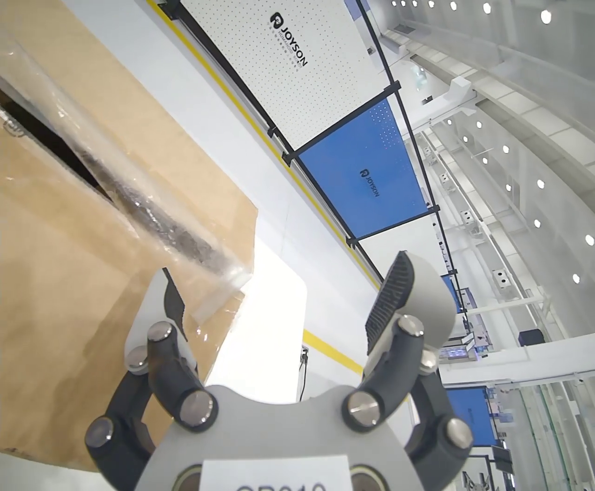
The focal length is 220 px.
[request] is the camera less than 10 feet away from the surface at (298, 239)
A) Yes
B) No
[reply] A
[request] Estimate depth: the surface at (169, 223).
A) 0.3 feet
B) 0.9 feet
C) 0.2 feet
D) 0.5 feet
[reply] D
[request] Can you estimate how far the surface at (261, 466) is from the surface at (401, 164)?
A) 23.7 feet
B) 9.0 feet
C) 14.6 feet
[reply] B
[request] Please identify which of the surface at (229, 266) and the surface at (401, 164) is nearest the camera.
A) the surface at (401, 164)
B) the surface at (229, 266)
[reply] B
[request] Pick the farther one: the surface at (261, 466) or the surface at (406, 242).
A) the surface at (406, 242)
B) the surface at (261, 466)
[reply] A
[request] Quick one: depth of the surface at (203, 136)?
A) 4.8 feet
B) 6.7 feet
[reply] A
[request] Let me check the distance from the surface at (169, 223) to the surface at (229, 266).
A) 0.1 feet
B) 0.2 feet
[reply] B
